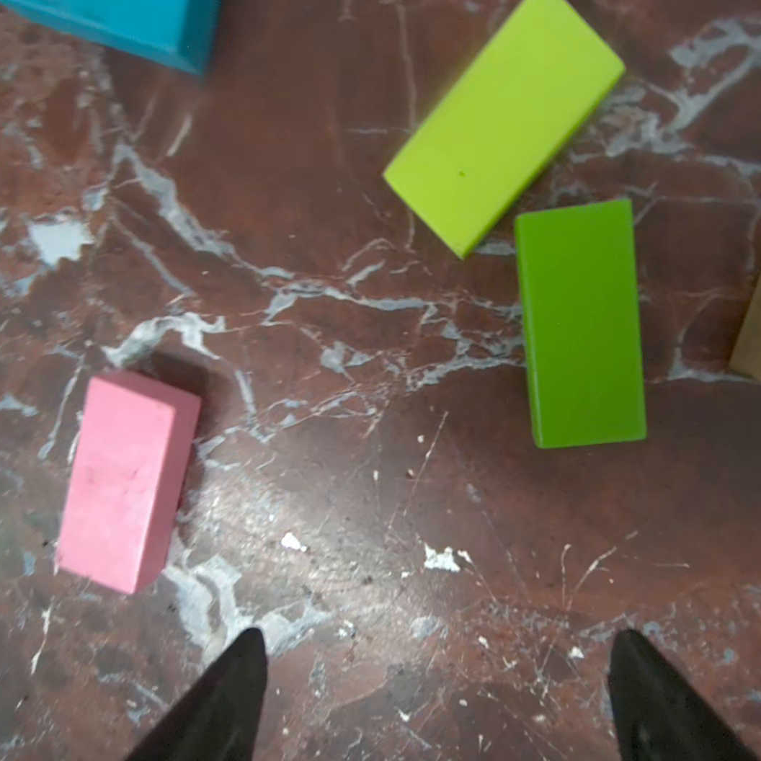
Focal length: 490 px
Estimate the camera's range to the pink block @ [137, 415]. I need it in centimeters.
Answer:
14.6 cm.
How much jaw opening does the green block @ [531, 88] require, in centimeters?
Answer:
3.1 cm.
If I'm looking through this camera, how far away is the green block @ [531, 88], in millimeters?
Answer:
125 mm.
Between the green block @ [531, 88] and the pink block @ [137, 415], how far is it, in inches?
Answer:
5.6 in.
